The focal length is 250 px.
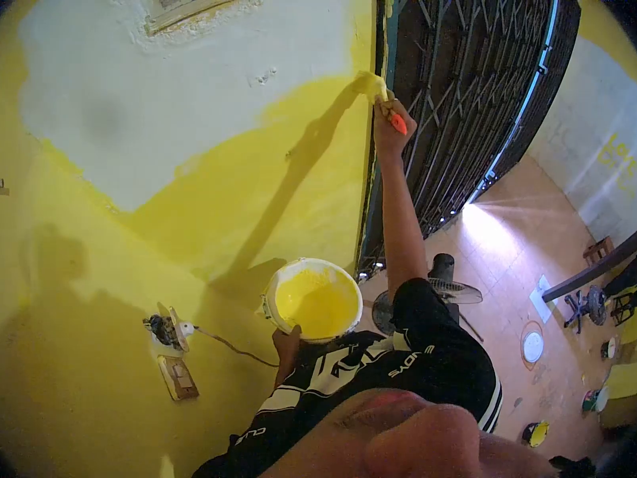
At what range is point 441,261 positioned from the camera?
3.183ft

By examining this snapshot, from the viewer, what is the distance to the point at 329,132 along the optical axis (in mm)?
521

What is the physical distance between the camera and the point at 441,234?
2126 mm

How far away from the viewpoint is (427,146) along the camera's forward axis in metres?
0.855

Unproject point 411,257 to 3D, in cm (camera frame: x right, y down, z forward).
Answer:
(16.7, 3.4, 41.5)

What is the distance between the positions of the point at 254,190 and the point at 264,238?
21.1 cm

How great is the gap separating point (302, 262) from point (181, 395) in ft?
1.847

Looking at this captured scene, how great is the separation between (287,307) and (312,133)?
60.5 cm

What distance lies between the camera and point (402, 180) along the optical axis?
0.424 m

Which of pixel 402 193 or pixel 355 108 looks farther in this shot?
pixel 355 108

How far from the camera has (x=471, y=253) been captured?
1.952m

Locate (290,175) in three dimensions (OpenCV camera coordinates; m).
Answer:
(-0.066, -0.154, 0.578)

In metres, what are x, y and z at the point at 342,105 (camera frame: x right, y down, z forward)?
(0.056, -0.290, 0.477)

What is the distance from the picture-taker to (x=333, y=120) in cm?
50.0

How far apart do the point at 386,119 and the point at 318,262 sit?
525 millimetres

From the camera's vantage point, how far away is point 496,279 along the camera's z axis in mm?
1773

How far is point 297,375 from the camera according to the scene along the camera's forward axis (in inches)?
16.61

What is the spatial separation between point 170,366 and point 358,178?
0.694 metres

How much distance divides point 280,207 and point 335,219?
0.881 ft
